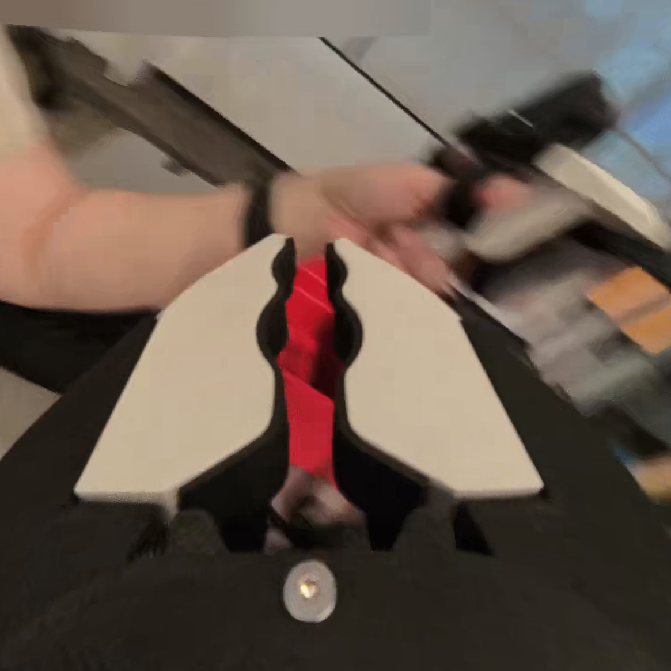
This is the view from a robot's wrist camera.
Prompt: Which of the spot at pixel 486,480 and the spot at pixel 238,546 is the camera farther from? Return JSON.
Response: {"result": "spot at pixel 238,546"}

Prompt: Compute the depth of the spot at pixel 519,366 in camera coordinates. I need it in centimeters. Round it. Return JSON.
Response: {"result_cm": 9}

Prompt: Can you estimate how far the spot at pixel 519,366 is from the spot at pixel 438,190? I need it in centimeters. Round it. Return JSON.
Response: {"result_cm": 17}

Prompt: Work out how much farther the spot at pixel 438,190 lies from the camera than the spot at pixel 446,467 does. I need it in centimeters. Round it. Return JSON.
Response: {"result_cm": 16}

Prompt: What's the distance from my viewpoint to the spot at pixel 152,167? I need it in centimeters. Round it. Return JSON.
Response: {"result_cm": 61}

